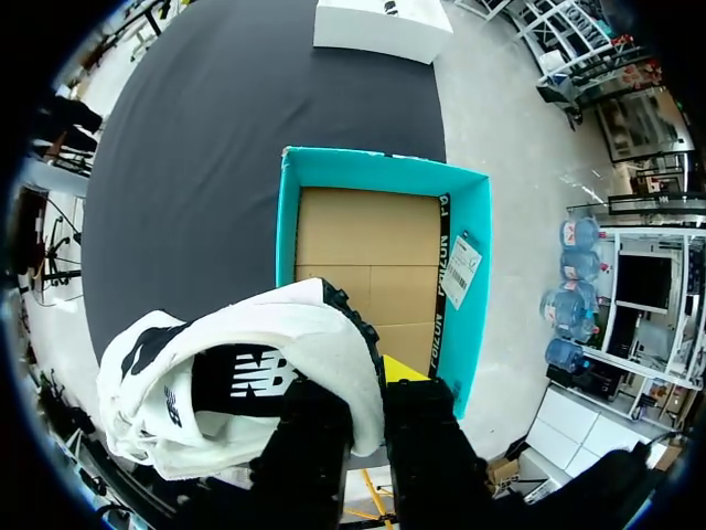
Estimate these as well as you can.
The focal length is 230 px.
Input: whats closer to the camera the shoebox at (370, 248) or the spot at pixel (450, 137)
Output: shoebox at (370, 248)
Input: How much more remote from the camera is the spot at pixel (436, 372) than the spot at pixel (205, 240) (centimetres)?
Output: 8.0
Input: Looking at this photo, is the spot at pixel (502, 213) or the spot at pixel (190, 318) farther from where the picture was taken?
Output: spot at pixel (502, 213)
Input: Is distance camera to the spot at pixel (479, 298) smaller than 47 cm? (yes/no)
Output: Yes.
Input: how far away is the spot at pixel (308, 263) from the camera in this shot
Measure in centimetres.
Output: 39.1
